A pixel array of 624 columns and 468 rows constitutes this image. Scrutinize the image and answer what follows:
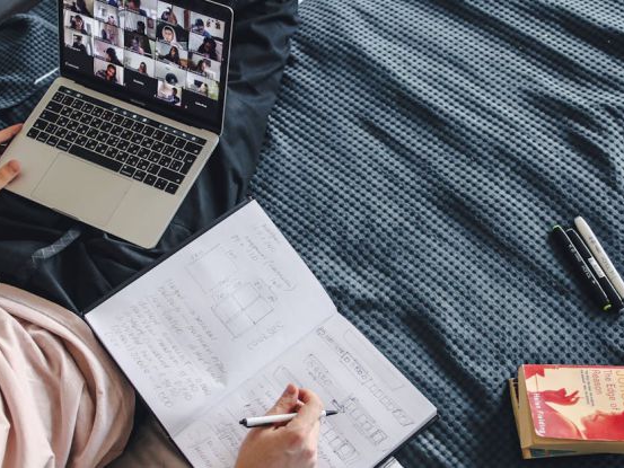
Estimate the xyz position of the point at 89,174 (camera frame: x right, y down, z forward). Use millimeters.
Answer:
(-332, -89, 1036)

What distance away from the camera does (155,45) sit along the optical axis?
1.01 m

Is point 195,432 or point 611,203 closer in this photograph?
point 195,432

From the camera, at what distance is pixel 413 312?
1007 mm

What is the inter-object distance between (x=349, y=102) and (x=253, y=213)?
30 centimetres

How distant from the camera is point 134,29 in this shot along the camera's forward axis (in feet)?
3.30

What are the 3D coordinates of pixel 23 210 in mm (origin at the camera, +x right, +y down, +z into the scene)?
(-424, -35, 1016)

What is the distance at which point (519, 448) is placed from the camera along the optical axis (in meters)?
0.91

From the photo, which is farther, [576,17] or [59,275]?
[576,17]

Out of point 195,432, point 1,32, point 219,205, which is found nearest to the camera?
point 195,432

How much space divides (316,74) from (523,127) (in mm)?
359

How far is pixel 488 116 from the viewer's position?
1.15 metres

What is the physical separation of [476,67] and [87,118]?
2.14 ft

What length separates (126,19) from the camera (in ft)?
3.29

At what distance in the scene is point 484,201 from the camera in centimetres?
108

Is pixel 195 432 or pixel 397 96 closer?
pixel 195 432

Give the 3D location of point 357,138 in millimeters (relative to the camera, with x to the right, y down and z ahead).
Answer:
(74, -158, 1149)

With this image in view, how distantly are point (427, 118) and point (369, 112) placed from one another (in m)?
0.10

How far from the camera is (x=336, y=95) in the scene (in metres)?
1.19

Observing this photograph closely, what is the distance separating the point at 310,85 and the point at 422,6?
0.27 metres

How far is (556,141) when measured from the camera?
3.72 feet

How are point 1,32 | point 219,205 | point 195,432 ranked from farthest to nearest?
point 1,32 > point 219,205 > point 195,432

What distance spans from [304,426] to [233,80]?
59 cm
